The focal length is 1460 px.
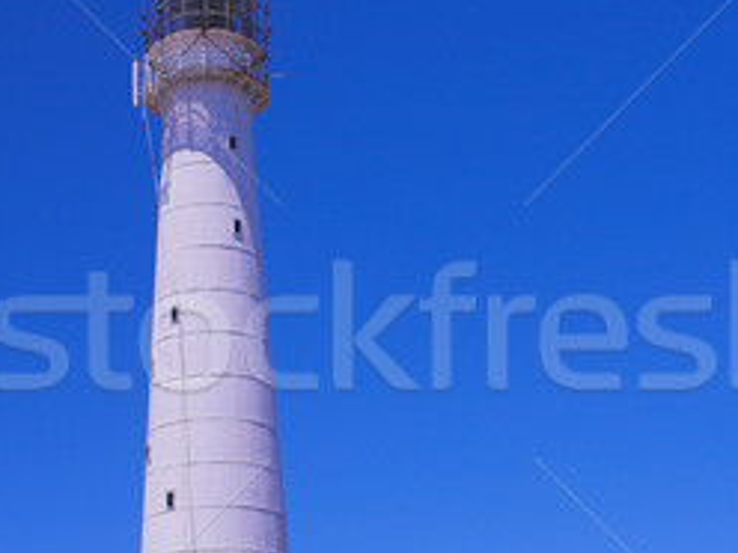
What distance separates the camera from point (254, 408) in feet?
125

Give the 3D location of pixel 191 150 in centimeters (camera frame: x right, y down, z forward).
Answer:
(-492, -350, 4078)

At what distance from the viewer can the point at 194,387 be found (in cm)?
3812

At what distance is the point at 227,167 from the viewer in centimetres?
4055

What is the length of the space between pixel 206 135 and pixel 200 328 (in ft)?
18.8

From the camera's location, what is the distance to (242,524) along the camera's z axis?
36900 millimetres

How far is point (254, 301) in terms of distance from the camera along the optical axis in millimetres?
39425

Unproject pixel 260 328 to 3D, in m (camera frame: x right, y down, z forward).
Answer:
(-2.93, 1.41, 39.36)

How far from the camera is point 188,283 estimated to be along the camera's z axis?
129 feet

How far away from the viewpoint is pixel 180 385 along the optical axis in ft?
126

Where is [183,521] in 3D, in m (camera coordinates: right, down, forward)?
(-4.75, 6.27, 37.09)

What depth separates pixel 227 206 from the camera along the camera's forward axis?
39.9 m

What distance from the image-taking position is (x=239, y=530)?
36802mm
